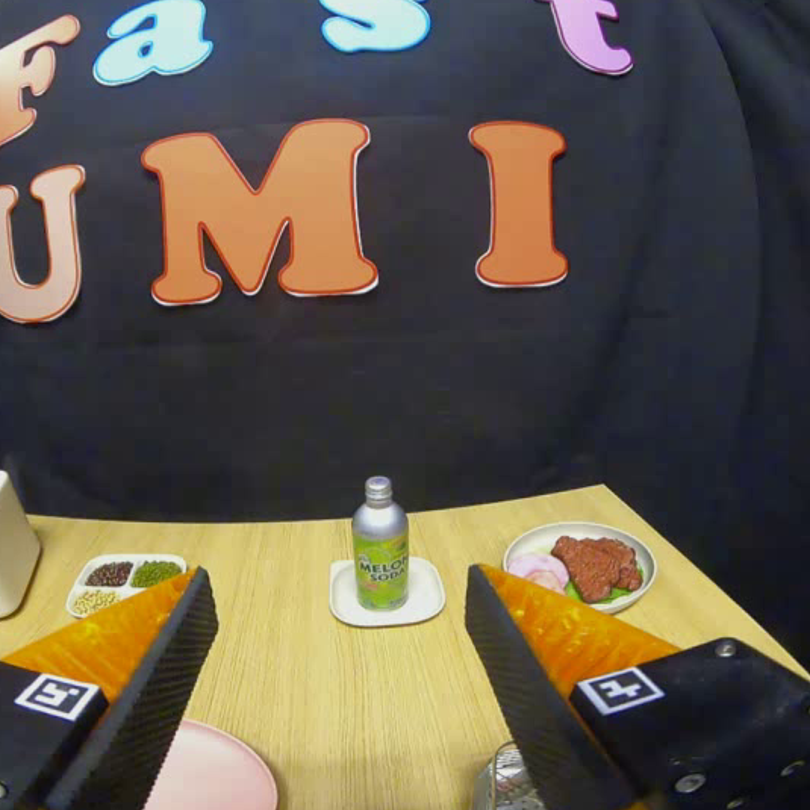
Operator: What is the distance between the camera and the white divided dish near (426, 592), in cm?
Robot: About 54.5 centimeters
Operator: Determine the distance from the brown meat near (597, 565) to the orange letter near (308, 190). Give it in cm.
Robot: About 73.5 centimeters
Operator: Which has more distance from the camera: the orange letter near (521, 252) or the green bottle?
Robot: The orange letter
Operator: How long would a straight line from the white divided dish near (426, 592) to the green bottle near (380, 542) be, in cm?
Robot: About 14.1 centimeters
